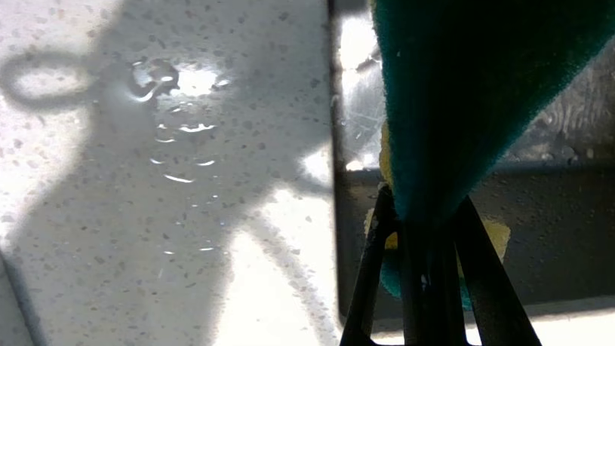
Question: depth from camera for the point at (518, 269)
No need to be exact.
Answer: 0.32 metres

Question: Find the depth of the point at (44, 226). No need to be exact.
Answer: 0.25 metres

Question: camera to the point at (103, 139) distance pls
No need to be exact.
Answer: 0.23 metres

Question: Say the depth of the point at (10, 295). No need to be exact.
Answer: 0.25 metres

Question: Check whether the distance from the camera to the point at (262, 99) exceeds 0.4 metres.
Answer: Nope

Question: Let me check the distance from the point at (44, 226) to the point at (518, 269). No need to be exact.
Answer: 0.28 metres

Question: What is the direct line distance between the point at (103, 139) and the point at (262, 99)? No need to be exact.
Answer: 0.07 metres

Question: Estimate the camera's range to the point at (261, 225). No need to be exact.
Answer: 0.25 metres

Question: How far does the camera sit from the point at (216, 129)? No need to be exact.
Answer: 0.23 metres

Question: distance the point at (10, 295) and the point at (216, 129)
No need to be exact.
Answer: 0.13 metres

